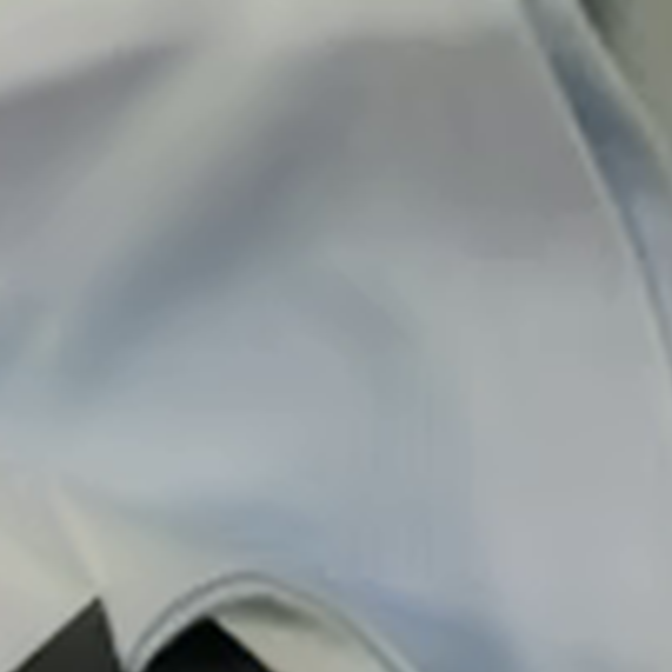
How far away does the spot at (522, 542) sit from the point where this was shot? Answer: 207 millimetres
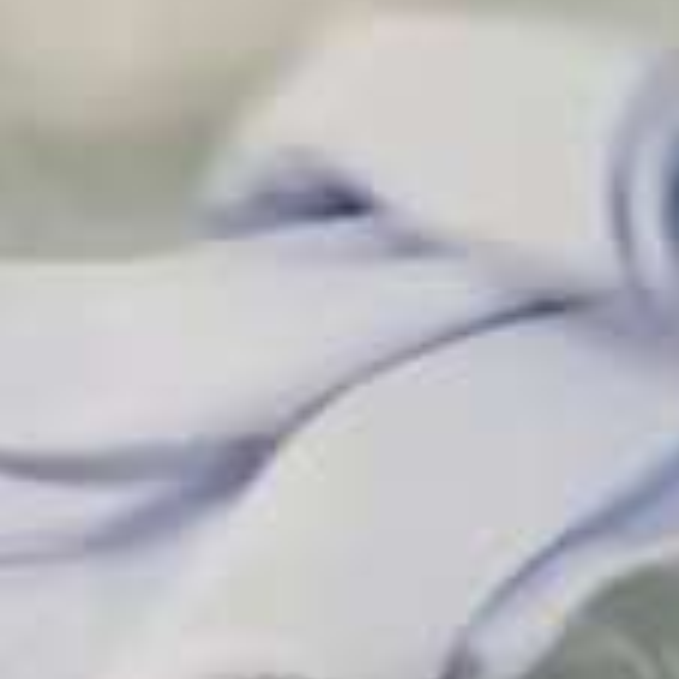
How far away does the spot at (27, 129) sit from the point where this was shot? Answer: 310 millimetres
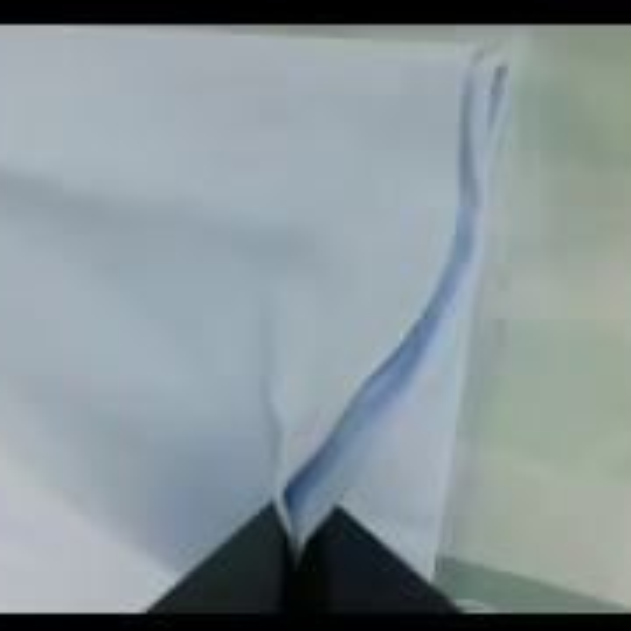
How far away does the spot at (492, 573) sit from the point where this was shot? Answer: 247 millimetres
